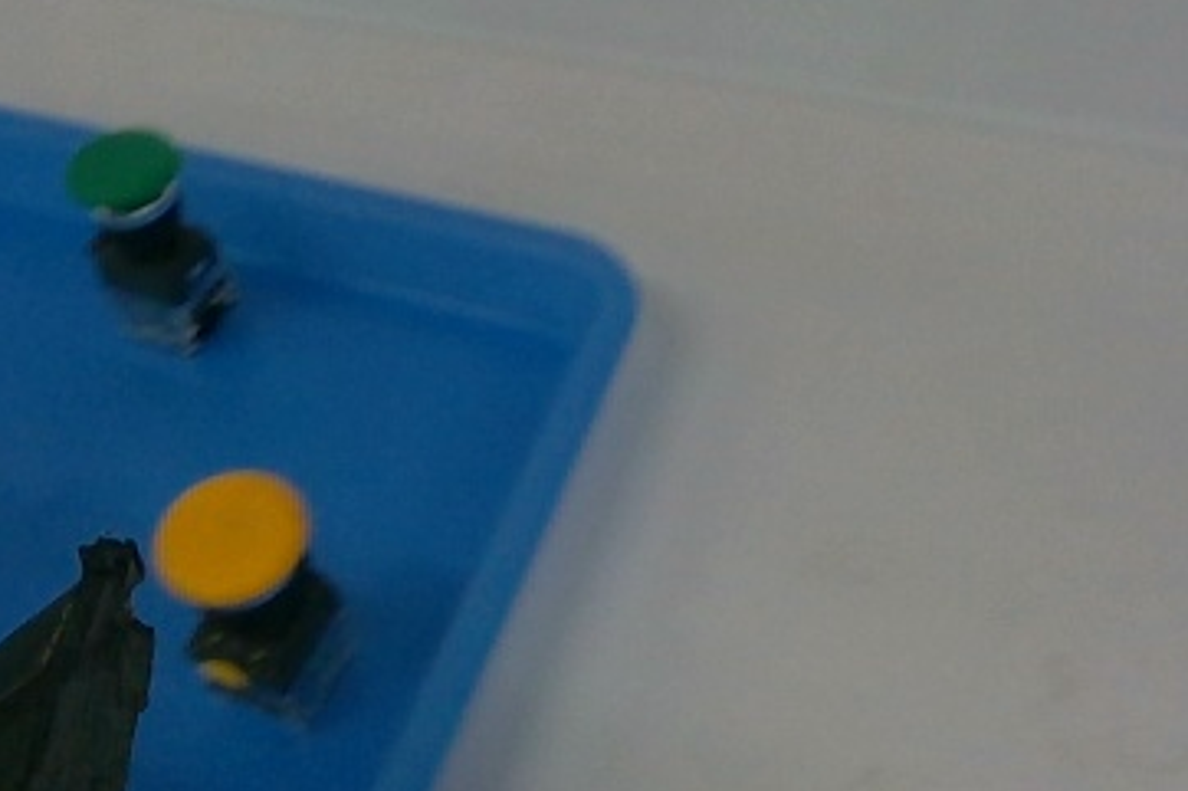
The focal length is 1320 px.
If the image were rotated by two quarter turns, would the shallow blue tray located at (411, 359) sit on the left or right? right
Would swinging the camera left bring the green-capped button located at (126, 169) closer to the middle of the image? yes
After mirroring the image left-to-right, which would appear higher, the green-capped button located at (126, 169) or the yellow button located at (234, 536)? the green-capped button
